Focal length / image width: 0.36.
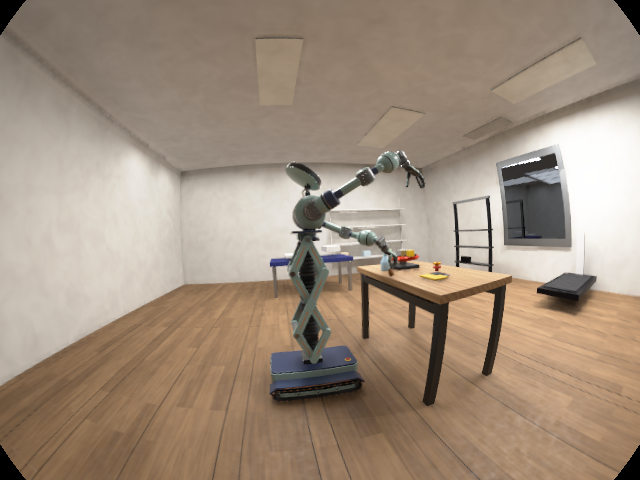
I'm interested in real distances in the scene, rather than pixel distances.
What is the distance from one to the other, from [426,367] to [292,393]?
1.077 metres

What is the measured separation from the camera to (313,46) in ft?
6.164

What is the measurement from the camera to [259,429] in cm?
99.0

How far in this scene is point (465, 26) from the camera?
1259 mm

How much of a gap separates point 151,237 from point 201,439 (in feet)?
14.475

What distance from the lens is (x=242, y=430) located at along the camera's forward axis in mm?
964

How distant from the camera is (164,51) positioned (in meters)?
1.443

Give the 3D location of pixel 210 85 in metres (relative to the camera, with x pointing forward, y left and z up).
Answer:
(2.309, 1.452, 2.049)

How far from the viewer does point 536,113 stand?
7.901 ft

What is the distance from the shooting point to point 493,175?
159.11 inches

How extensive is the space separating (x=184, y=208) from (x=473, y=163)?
25.336ft

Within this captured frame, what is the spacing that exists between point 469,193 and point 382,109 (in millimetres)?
3341

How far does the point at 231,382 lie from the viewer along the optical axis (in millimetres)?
1474

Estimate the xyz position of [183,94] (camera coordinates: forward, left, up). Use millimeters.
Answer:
(2333, 1899, 2024)

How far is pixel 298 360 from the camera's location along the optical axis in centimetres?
153.3

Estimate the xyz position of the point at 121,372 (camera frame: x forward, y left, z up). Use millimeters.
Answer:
(1252, 1786, -1192)

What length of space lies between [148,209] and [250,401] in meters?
4.384

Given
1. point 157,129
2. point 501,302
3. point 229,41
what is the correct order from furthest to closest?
point 157,129
point 229,41
point 501,302

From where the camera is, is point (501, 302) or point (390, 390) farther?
point (390, 390)

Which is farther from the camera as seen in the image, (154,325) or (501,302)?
(154,325)

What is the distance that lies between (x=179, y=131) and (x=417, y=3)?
13.526ft

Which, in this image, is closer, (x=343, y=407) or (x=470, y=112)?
(x=343, y=407)

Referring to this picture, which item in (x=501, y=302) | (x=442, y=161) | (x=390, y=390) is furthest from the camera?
(x=442, y=161)
